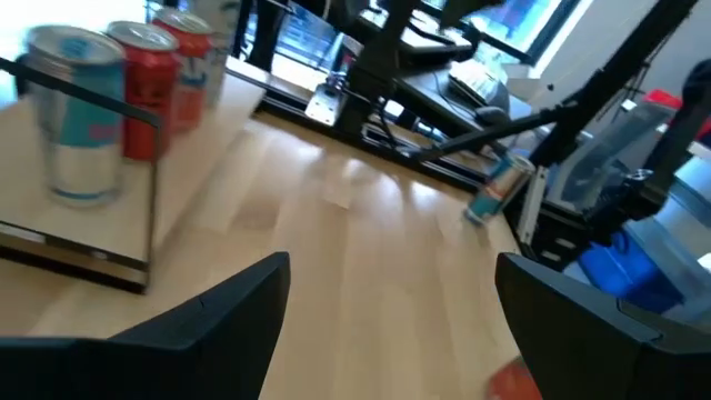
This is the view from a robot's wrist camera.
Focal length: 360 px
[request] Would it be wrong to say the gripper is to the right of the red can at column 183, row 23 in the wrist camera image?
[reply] no
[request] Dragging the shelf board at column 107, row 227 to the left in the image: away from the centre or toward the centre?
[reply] away from the centre
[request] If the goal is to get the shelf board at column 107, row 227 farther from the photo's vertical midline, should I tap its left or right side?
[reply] right
